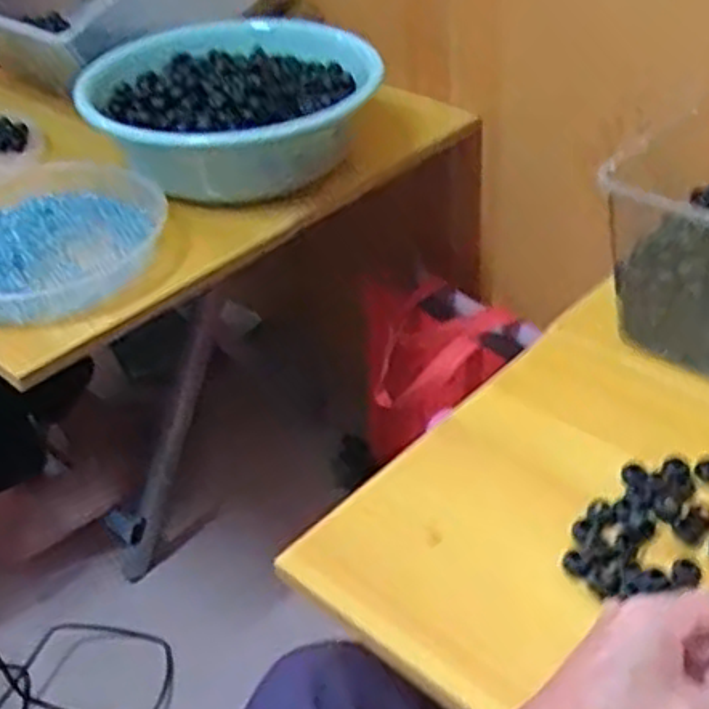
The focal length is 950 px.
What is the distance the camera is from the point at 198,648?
1080 mm

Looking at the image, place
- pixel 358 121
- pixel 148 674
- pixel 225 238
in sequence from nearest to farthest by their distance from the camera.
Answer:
pixel 225 238
pixel 358 121
pixel 148 674

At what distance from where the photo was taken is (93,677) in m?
1.053

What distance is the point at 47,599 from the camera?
1171mm

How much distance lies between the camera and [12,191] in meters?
0.935

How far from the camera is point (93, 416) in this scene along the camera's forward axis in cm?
128.5

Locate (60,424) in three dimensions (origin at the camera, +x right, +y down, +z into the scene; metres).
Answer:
(-0.384, 0.091, 1.249)

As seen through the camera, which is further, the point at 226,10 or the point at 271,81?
the point at 226,10

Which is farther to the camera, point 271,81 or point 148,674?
point 148,674

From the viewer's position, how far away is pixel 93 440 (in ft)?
4.145

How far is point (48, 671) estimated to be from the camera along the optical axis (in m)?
1.062

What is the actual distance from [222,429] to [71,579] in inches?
14.97

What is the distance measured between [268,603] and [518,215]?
1.767 feet

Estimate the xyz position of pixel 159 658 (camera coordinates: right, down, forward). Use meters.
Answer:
(-0.219, 0.342, 1.077)

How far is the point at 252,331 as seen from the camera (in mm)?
1445

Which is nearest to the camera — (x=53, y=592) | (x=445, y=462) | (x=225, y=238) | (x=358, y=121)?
(x=445, y=462)

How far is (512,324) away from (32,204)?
1.700 ft

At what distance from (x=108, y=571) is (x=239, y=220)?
0.535 meters

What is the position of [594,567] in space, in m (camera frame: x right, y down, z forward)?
(0.141, 0.125, 0.554)

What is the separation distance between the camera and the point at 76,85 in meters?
0.978

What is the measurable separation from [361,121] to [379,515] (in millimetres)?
496

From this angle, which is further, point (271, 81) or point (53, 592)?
point (53, 592)

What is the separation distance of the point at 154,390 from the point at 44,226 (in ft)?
1.623
